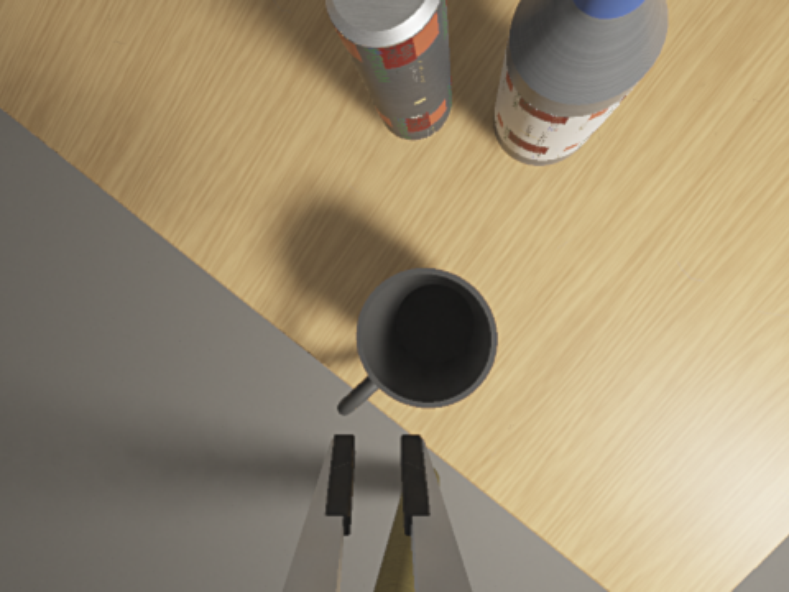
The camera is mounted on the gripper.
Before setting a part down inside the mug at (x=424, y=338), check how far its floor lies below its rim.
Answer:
7.9 cm
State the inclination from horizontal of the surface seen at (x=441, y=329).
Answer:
0 deg
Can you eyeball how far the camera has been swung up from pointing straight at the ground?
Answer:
10 deg
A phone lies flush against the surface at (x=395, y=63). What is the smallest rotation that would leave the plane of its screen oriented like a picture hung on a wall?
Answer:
0 deg
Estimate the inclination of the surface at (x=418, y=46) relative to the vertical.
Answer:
0 deg
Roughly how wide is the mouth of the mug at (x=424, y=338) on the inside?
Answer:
7.2 cm
